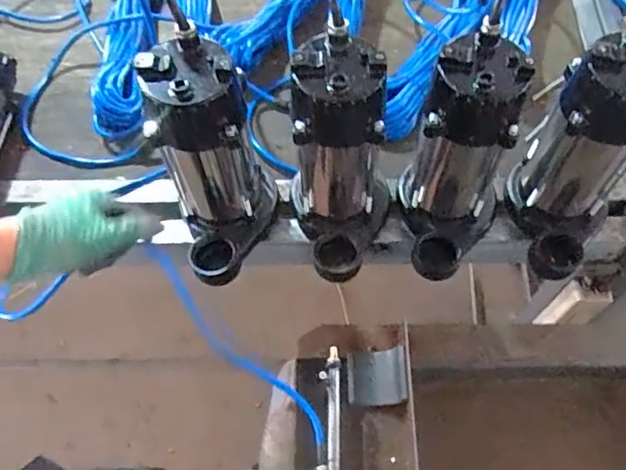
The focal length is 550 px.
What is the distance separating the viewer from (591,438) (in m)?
0.744

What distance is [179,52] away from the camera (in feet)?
1.693

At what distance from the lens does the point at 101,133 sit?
767 millimetres

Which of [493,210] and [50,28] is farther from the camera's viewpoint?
[50,28]

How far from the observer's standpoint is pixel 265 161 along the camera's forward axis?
733 millimetres

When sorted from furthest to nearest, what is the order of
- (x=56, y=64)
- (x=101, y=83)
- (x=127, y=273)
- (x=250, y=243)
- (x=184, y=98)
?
(x=127, y=273) > (x=56, y=64) > (x=101, y=83) > (x=250, y=243) > (x=184, y=98)

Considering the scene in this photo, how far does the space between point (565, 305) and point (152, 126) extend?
1.979 ft

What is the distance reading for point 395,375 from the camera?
0.576 metres

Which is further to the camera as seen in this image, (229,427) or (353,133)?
(229,427)

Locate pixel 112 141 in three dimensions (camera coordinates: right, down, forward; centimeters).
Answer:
(-27.5, -12.8, 77.2)

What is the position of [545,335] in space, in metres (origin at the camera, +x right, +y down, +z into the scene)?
(0.261, 0.113, 0.602)

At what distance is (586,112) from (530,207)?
163 mm

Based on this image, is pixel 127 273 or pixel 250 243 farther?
pixel 127 273

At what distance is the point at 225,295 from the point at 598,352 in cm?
89.0

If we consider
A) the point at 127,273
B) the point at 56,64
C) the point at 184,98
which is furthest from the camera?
the point at 127,273

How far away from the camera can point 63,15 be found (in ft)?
3.016

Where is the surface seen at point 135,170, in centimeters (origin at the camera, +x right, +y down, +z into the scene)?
(-23.8, -8.6, 75.2)

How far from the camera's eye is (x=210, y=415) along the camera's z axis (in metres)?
1.353

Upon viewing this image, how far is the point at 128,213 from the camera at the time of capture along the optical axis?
53.3 centimetres

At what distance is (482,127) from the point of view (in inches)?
20.20

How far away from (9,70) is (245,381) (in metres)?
0.868

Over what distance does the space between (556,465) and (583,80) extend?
538 mm

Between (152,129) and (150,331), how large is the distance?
91.8 cm
